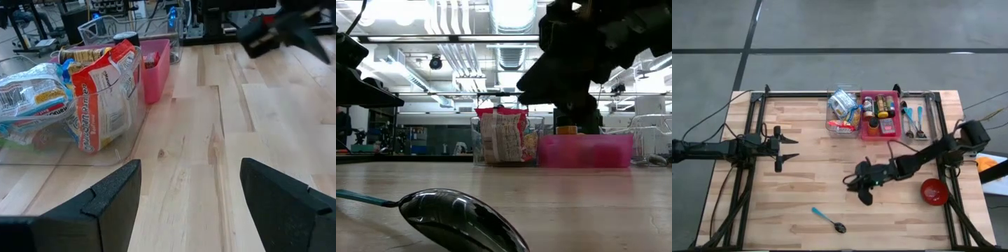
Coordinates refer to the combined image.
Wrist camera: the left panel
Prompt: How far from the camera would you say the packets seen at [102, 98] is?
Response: Roughly 256 millimeters.

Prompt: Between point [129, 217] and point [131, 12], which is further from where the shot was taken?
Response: Point [131, 12].

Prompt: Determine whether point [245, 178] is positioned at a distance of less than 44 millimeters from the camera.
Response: No.

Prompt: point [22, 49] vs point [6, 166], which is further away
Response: Point [22, 49].

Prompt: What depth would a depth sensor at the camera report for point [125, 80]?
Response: Roughly 278 millimeters.

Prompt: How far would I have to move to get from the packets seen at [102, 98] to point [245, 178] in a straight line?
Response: Roughly 198 millimeters.

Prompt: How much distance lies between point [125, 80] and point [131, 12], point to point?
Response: Roughly 2641 millimeters.

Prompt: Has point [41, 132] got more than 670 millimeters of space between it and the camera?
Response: No.

